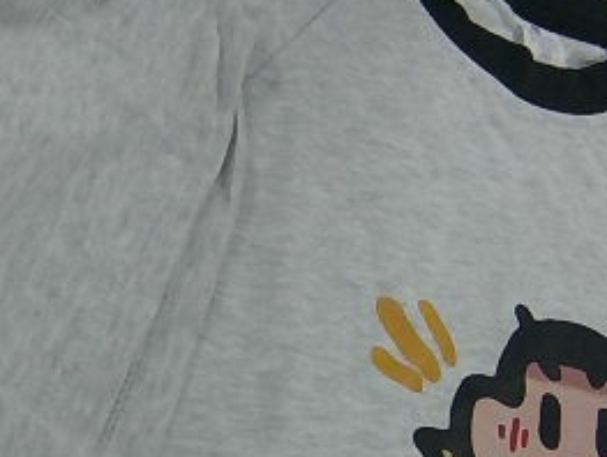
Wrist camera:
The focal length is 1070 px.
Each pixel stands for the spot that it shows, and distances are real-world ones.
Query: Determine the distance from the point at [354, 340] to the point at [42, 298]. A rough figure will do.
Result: Approx. 11 centimeters.
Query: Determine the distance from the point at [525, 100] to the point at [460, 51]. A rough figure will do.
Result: Approx. 3 centimeters.
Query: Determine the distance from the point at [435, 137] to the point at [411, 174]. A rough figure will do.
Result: Approx. 2 centimeters.
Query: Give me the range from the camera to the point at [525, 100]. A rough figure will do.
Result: Approx. 44 centimeters.
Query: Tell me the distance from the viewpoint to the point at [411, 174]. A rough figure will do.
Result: Approx. 39 centimeters.
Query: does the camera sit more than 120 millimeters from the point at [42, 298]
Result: Yes.
